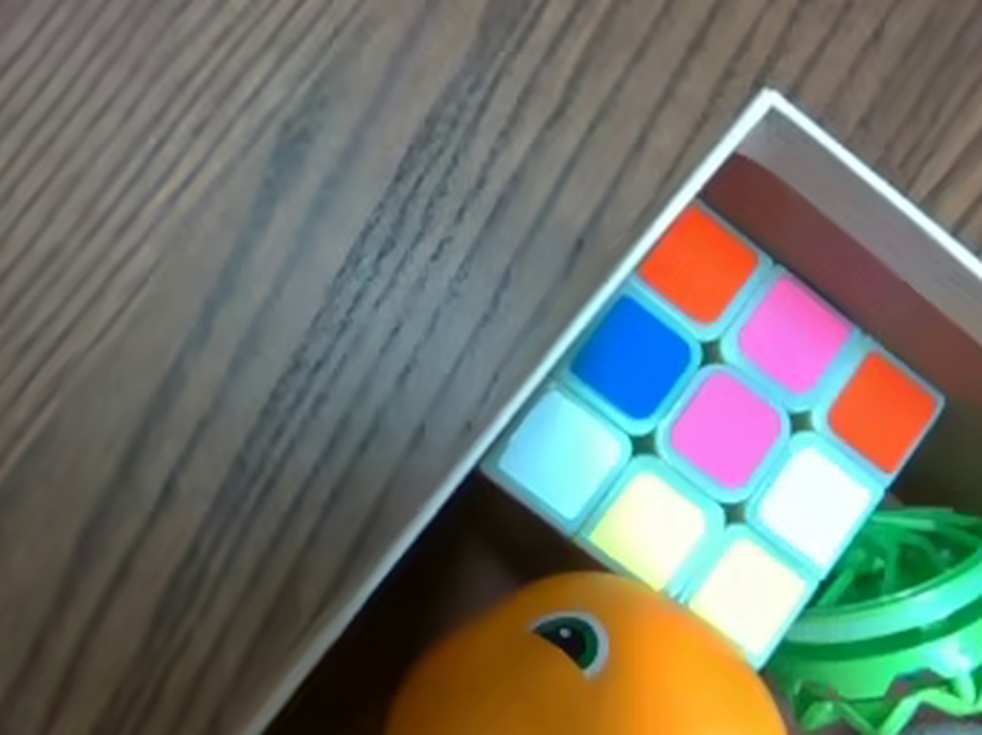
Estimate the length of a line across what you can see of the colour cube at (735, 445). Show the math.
Physical size ≈ 5.6 cm
Endpoints: (586, 334), (853, 533)
Size in pixels = √((853 − 586)² + (533 − 334)²) = 333 px
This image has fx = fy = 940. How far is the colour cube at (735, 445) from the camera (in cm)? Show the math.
Depth = focal length × physical size / size in pixels = 940 × 5.6 / 333 = 15.8 cm
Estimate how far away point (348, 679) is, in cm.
20.1
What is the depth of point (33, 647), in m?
0.194
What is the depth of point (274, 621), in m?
0.199
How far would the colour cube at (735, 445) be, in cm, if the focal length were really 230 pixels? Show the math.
Depth = focal length × physical size / size in pixels = 230 × 5.6 / 333 = 3.9 cm
